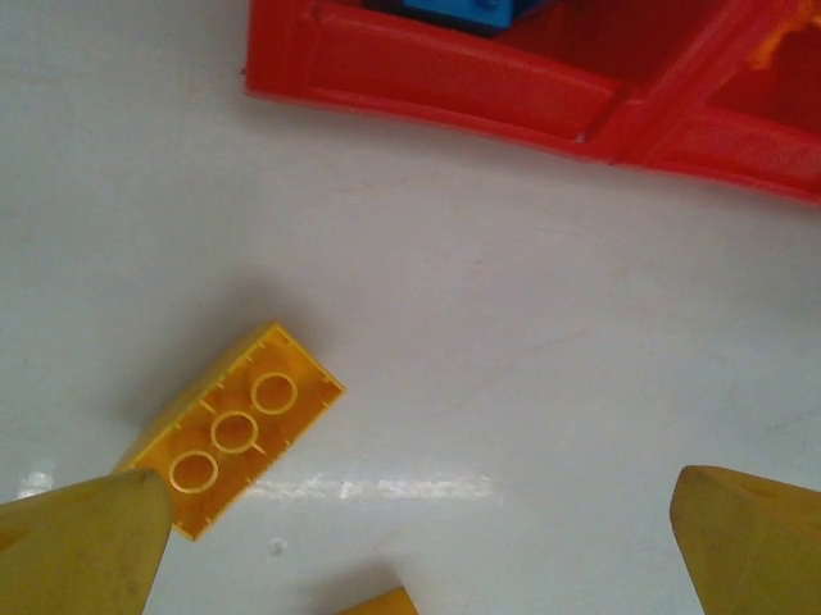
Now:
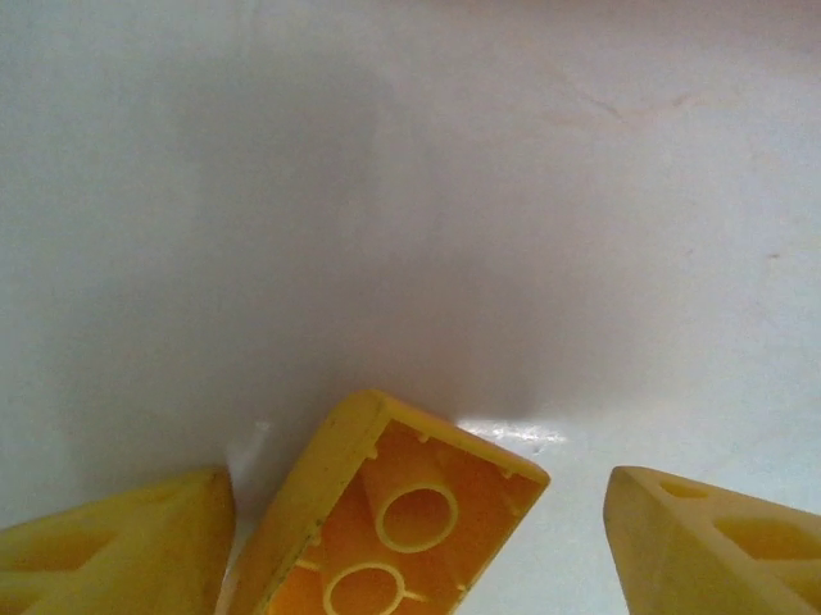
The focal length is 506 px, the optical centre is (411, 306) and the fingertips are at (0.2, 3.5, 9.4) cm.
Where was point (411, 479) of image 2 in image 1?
[276, 369]
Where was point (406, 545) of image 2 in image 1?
[264, 408]
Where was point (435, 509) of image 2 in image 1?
[284, 390]
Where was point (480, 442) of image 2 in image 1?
[315, 358]
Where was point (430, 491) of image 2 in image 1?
[284, 379]
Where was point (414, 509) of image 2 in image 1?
[273, 388]
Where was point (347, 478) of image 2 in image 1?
[244, 356]
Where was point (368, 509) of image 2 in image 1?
[248, 382]
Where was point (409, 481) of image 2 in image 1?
[275, 370]
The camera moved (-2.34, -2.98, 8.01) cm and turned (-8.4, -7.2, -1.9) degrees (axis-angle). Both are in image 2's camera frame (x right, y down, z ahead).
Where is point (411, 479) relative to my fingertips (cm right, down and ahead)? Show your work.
In image 1: (276, 369)
Lens distortion: small
Without the rotation = (276, 369) rotated by (8.4, 7.2, 1.9) degrees = (342, 290)
Disparity in y = 290 - 479 = -189 px
Pixels from centre = 290 - 306 = -16 px
Depth = (focal length * move down - pixels from centre * move ahead) / disparity = (506 * (-2.98) - (-16) * 8.01) / (-189) = (-1507.88 - (-128.16)) / (-189) = -1379.72 / (-189) = 7.3 cm
Right of the camera = (x - centre x) * depth / focal length = (411 - 411) * 7.3 / 506 = 0.0 cm
Down from the camera = (y - centre y) * depth / focal length = (479 - 306) * 7.3 / 506 = 2.5 cm
Offset = (right, down, depth) - fingertips = (0.0, 2.5, 7.3) - (0.2, 3.5, 9.4) = (-0.2, -1.0, -2.1) cm
Between the fingers? maybe
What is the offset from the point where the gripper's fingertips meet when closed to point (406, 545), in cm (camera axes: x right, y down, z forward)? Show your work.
In image 1: (264, 408)
Lens distortion: small
Without the rotation = (264, 408) rotated by (8.4, 7.2, 1.9) degrees = (331, 327)
Disparity in y = 327 - 545 = -218 px
Pixels from centre = 327 - 306 = 21 px
Depth = (focal length * move down - pixels from centre * move ahead) / disparity = (506 * (-2.98) - 21 * 8.01) / (-218) = (-1507.88 - 168.21) / (-218) = -1676.09 / (-218) = 7.7 cm
Right of the camera = (x - centre x) * depth / focal length = (406 - 411) * 7.7 / 506 = -0.1 cm
Down from the camera = (y - centre y) * depth / focal length = (545 - 306) * 7.7 / 506 = 3.6 cm
Offset = (right, down, depth) - fingertips = (-0.1, 3.6, 7.7) - (0.2, 3.5, 9.4) = (-0.3, 0.1, -1.7) cm
Between the fingers? yes
